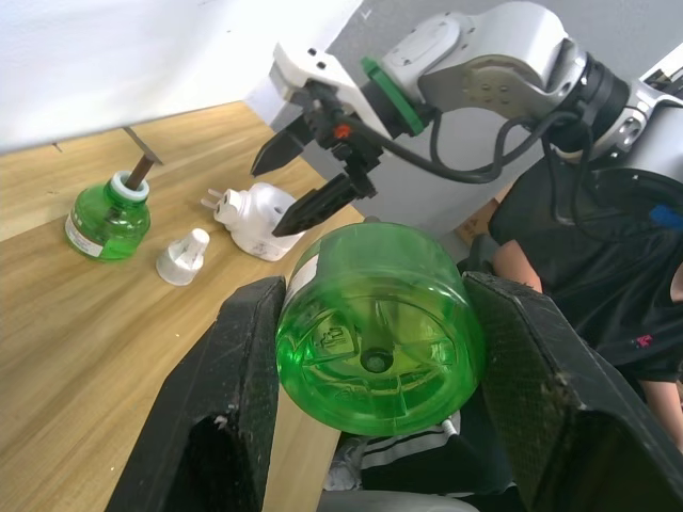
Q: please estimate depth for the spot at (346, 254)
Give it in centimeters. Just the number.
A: 9.1
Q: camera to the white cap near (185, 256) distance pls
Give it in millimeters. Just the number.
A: 276
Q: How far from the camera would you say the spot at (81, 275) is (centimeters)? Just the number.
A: 24.1
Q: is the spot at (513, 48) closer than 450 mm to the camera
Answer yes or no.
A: Yes
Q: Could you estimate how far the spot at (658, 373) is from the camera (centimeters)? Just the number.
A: 92.9
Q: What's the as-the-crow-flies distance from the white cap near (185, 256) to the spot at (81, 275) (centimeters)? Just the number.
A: 5.9
